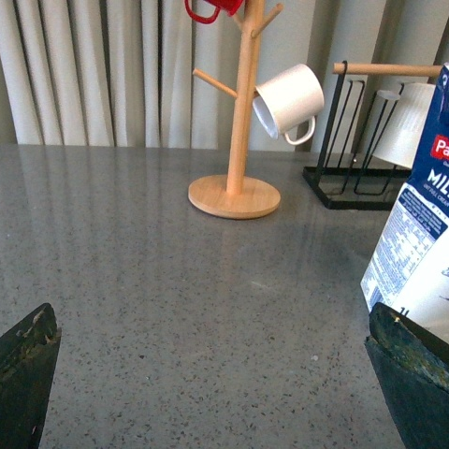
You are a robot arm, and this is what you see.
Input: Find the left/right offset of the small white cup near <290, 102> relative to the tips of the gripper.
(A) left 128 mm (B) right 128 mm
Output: (B)
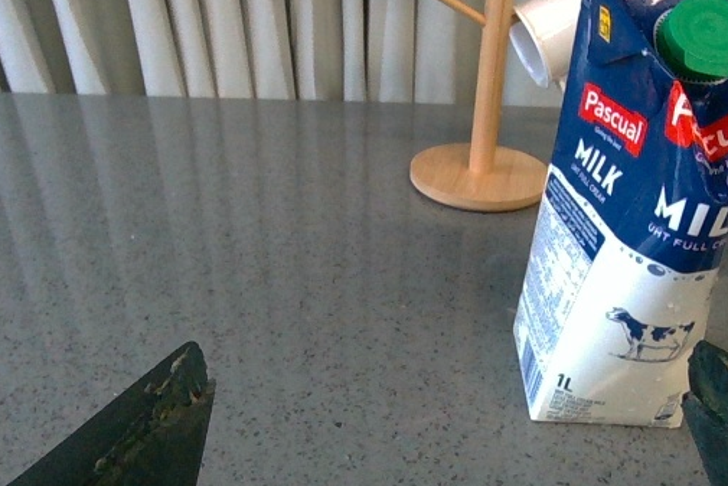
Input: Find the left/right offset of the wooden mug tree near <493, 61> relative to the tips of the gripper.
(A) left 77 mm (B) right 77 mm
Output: (B)
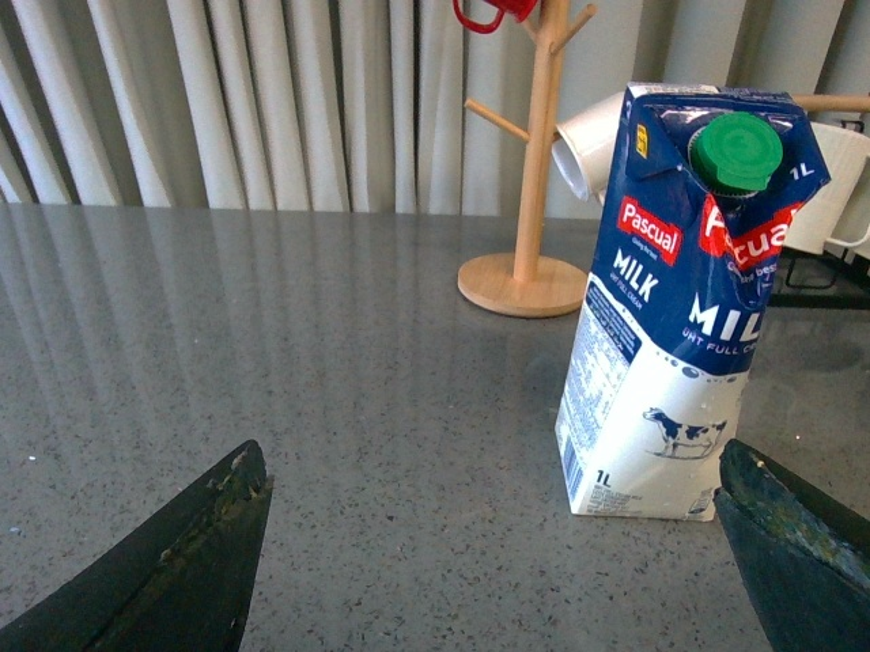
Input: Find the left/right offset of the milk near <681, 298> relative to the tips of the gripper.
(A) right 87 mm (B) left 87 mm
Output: (A)
